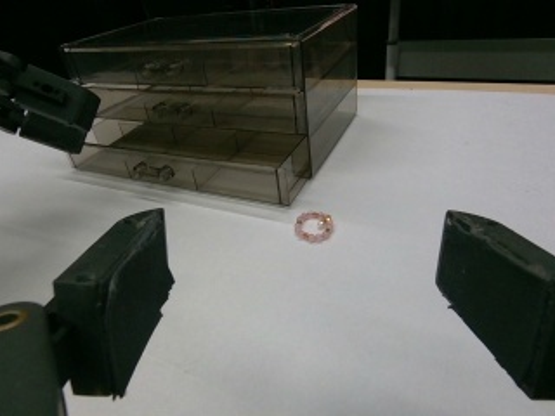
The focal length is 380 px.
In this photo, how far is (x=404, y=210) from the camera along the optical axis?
0.25 metres

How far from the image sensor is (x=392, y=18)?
1610mm

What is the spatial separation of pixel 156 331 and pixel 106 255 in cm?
13.7

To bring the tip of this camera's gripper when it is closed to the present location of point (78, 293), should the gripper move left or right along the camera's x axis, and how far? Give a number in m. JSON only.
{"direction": "left", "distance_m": 0.039}

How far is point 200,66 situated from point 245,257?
0.488ft

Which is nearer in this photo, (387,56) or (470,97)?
(470,97)

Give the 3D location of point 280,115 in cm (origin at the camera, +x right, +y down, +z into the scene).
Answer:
(0.2, -6.7, 27.2)

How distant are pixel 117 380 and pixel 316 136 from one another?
24.4cm

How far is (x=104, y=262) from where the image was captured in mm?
67

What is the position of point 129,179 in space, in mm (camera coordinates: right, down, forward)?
(-131, -25, 331)

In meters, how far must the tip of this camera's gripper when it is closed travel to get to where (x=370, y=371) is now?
0.09

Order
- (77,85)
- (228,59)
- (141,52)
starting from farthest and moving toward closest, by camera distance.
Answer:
(141,52) > (228,59) > (77,85)

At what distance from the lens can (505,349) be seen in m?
0.08

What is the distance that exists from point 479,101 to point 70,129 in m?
0.37

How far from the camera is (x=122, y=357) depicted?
0.224 feet

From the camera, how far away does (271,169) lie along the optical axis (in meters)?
0.25

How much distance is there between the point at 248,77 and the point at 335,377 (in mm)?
201

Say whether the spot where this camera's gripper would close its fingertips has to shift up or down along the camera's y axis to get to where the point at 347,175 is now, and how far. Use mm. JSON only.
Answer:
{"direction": "up", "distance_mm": 31}

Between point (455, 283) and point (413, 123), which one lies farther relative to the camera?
point (413, 123)

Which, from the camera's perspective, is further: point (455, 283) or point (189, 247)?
point (189, 247)

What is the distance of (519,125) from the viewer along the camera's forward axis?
0.33m

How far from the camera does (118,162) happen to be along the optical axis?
0.32 m

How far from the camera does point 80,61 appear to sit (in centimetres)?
33.1

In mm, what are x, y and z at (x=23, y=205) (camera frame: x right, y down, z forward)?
(-217, -2, 315)

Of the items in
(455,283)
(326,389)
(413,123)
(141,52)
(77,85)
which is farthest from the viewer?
(413,123)

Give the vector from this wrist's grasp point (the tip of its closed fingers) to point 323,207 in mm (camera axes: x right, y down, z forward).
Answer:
(25, -7, 151)

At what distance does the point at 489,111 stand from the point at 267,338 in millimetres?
310
